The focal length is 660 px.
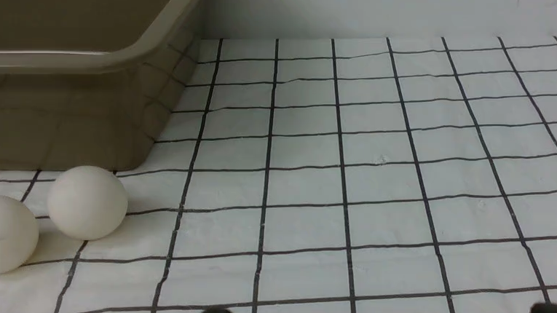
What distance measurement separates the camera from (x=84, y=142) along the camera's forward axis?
41.8 centimetres

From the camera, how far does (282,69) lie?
54.7 centimetres

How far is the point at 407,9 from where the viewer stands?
0.566 m

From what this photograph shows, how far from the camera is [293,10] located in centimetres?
57.9

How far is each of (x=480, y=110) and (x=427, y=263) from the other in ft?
0.561

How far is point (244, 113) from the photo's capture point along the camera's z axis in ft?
1.609

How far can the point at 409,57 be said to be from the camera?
21.56 inches

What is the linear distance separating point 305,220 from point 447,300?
9.8 centimetres

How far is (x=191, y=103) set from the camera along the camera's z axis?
0.507m

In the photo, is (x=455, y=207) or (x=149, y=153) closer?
(x=455, y=207)

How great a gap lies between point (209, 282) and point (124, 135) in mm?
118

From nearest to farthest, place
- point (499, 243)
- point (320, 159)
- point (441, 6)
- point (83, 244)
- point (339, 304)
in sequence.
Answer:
point (339, 304), point (499, 243), point (83, 244), point (320, 159), point (441, 6)

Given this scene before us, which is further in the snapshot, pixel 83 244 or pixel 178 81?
pixel 178 81

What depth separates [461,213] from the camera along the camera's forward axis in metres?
0.372

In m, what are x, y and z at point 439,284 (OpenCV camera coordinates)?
(0.082, 0.065, 0.327)

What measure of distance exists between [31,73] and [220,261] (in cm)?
13.8

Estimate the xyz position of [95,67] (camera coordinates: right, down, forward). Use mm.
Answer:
(-93, -46, 358)

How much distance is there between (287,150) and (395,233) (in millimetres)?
110

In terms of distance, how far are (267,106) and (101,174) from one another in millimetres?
158

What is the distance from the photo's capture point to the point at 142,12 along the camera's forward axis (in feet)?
1.842

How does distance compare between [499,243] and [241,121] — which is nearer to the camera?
[499,243]

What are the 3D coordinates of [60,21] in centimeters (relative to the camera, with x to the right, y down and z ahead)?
(-17.6, -11.0, 57.5)

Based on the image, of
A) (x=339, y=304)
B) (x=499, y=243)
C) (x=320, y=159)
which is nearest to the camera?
(x=339, y=304)
